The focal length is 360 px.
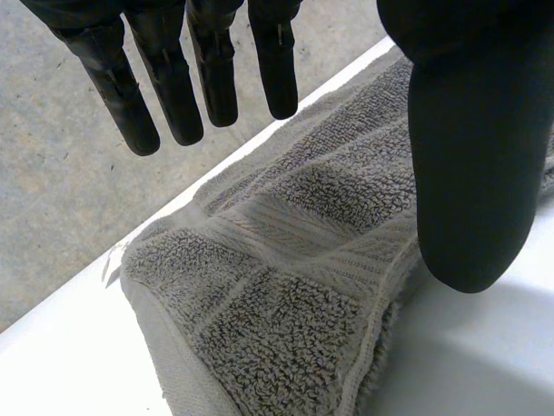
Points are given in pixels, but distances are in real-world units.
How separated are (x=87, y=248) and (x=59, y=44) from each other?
1.014 ft

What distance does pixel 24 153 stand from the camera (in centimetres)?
51.2

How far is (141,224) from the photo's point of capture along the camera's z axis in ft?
1.926

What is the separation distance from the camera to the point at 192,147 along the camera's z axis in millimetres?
618

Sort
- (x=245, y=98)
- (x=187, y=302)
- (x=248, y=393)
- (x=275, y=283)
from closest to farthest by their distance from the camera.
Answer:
(x=248, y=393), (x=275, y=283), (x=187, y=302), (x=245, y=98)

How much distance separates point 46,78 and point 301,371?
0.586m

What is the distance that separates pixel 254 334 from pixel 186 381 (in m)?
0.033

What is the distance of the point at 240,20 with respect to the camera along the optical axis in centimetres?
63.7

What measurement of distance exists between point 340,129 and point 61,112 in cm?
48.4

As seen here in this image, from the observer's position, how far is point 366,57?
72.4 centimetres

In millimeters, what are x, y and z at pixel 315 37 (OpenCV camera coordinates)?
(77, -339, 707)

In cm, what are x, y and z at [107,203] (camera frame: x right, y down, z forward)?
(-27.0, -0.7, 56.5)

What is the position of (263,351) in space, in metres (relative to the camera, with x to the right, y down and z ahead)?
(-0.005, 0.050, 0.124)

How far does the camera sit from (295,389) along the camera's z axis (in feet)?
0.346

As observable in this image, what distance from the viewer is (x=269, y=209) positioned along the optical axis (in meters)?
0.185

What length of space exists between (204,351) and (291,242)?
2.32 inches

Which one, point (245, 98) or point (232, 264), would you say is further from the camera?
point (245, 98)

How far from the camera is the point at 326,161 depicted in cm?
18.0

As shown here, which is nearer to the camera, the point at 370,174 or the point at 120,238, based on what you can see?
the point at 370,174

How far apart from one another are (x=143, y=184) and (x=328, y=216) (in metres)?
0.494

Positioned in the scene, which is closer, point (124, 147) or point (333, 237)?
point (333, 237)

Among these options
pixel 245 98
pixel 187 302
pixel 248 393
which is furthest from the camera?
pixel 245 98

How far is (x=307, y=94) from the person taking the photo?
0.708 metres
